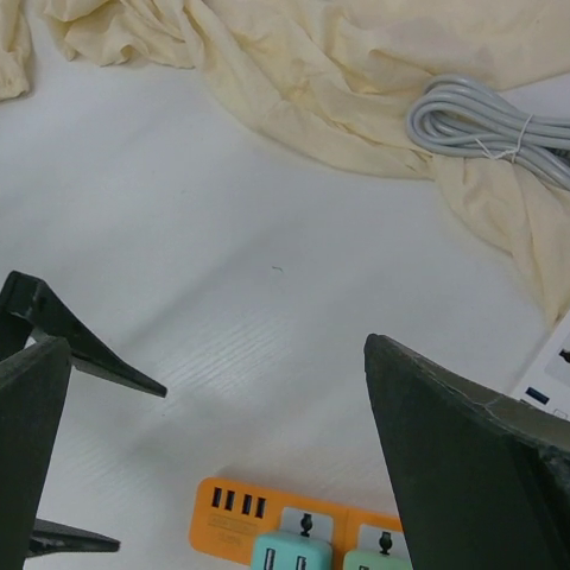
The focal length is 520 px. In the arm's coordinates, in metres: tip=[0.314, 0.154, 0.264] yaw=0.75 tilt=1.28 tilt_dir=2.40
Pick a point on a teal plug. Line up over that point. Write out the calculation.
Teal plug: pixel (283, 546)
Where the gripper would land: (310, 434)
Offset right in the image: about -0.011 m
Offset up in the image: about -0.069 m
Image right, in the arm's axes = (cos(yaw), sin(yaw)) = (cos(0.75), sin(0.75)) = (0.732, 0.682)
Image up, in the arm's axes = (-sin(yaw), cos(yaw)) = (-0.682, 0.732)
Move = offset right * image right + offset up * image up = -0.011 * (0.732, 0.682) + (-0.069) * (-0.682, 0.732) = (0.039, -0.058) m
Goal = tip + move = (0.314, 0.154) + (0.039, -0.058) = (0.353, 0.096) m
Distance to move = sqrt(0.039^2 + (-0.058)^2) = 0.070 m
Lined up before the move (within 0.02 m)? 0.070 >= 0.02, so no
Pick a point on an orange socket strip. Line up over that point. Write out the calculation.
Orange socket strip: pixel (238, 507)
Where the gripper would land: (310, 434)
Offset right in the image: about -0.048 m
Offset up in the image: about -0.049 m
Image right, in the arm's axes = (cos(yaw), sin(yaw)) = (cos(0.75), sin(0.75)) = (0.732, 0.682)
Image up, in the arm's axes = (-sin(yaw), cos(yaw)) = (-0.682, 0.732)
Move = offset right * image right + offset up * image up = -0.048 * (0.732, 0.682) + (-0.049) * (-0.682, 0.732) = (-0.002, -0.069) m
Goal = tip + move = (0.314, 0.154) + (-0.002, -0.069) = (0.312, 0.085) m
Distance to move = sqrt((-0.002)^2 + (-0.069)^2) = 0.069 m
Lined up before the move (within 0.02 m)? 0.069 >= 0.02, so no
